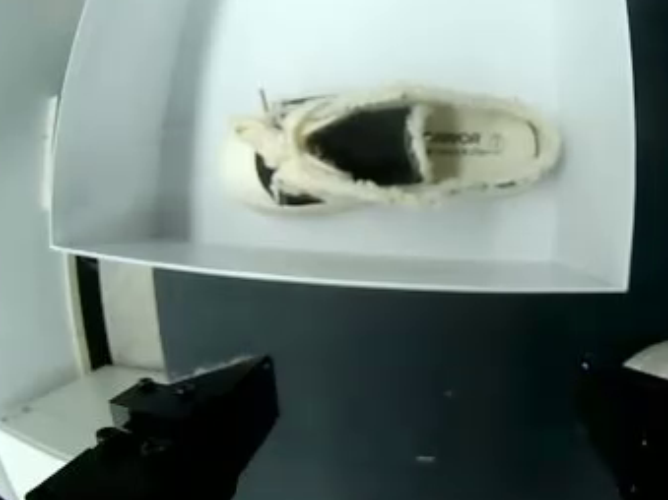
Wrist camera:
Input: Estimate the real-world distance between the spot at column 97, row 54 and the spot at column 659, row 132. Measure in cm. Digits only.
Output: 49.4
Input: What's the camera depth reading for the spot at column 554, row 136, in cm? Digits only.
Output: 27.3
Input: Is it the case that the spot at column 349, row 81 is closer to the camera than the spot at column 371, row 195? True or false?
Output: false
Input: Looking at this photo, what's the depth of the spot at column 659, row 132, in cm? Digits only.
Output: 28.4
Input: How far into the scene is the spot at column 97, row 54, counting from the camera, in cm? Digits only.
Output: 27.0
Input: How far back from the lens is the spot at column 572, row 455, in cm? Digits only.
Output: 32.4
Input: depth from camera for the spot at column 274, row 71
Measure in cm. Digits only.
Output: 35.0
